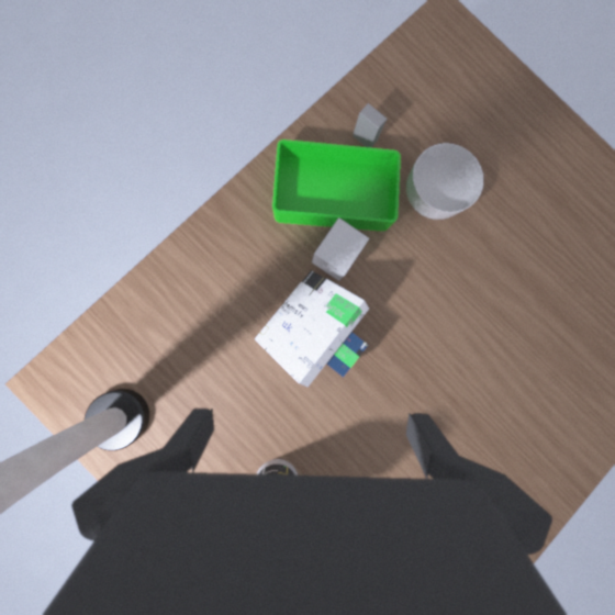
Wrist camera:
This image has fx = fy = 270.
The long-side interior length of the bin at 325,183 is 19.3 cm.
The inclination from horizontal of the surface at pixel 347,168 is 2°.
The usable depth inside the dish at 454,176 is 3.0 cm.
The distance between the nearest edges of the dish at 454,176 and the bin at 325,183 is 2.4 cm.
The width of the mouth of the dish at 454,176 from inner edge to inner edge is 11.7 cm.
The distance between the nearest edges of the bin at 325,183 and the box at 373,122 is 2.5 cm.
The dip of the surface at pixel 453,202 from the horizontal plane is 0°.
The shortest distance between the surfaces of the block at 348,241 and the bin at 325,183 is 0.6 cm.
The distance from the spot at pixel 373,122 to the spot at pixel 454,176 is 17.4 cm.
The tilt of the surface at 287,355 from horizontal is 37°.
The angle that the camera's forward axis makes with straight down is 5°.
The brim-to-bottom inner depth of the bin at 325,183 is 3.7 cm.
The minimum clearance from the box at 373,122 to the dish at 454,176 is 7.8 cm.
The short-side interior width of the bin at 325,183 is 11.3 cm.
